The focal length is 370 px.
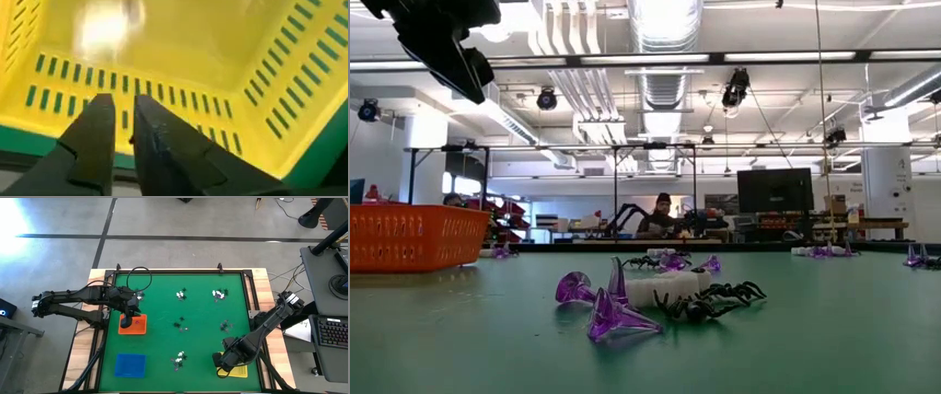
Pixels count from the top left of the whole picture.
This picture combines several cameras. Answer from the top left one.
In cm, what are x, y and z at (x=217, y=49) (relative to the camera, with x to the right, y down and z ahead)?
(2.4, -2.8, 22.2)

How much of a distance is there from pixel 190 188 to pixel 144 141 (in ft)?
0.090

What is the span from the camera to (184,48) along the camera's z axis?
0.218 metres

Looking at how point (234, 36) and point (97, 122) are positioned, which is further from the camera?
point (234, 36)

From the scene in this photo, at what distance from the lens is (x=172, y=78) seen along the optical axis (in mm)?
230

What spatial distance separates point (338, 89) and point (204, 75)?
7.2 cm

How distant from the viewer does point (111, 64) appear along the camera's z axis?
0.715 ft

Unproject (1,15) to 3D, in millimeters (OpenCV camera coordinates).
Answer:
(-65, -31, 131)

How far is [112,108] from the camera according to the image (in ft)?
0.309

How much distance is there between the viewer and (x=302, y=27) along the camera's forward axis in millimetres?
205

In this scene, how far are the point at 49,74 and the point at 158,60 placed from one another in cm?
6.3

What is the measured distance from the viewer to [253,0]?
0.205 metres

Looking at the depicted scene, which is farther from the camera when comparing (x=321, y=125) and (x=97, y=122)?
(x=321, y=125)

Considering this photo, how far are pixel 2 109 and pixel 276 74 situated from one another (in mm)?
145

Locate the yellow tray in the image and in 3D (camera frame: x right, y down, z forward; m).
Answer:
[328, 78], at (0.069, -0.010, 0.190)

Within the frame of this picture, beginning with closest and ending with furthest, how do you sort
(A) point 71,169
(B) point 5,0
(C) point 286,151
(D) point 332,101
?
(A) point 71,169 < (B) point 5,0 < (D) point 332,101 < (C) point 286,151

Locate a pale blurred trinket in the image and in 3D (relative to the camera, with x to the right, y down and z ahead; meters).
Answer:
(108, 26), at (-0.036, -0.039, 0.202)

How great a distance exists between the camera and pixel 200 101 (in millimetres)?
230

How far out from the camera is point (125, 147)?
18.6 cm
